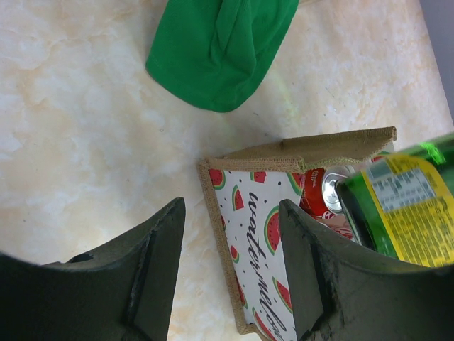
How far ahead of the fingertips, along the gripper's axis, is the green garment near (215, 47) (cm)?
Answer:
About 20.6 cm.
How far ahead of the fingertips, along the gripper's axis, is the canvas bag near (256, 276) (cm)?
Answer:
About 1.5 cm.
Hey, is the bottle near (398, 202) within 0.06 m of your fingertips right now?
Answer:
No.
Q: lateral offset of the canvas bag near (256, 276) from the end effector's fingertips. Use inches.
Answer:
Right by 1.0 in.
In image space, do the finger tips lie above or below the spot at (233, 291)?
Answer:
Above.
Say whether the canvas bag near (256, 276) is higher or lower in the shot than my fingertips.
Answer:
Lower.
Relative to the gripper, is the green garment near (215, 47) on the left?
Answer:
Yes.
